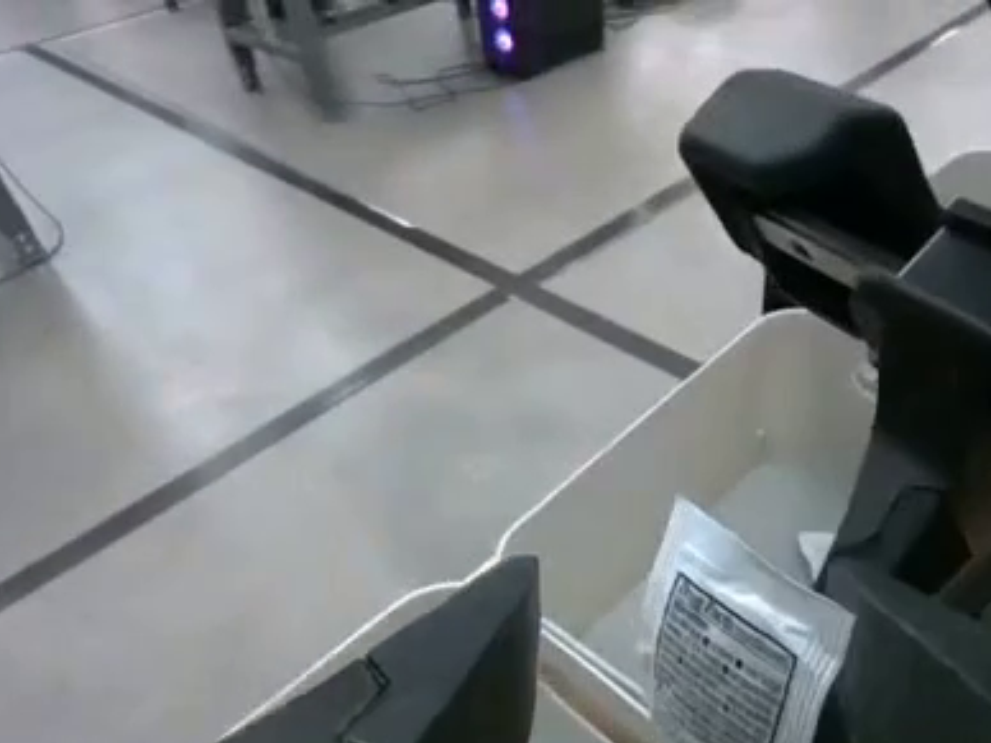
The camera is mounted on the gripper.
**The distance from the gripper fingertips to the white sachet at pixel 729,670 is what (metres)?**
0.009

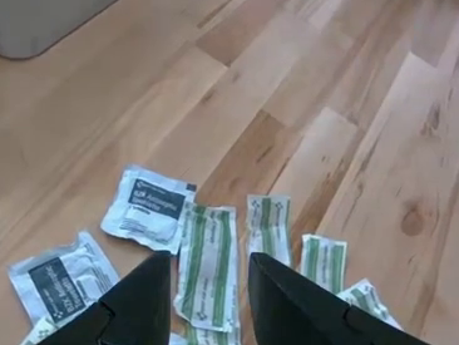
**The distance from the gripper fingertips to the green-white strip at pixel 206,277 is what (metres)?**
0.154

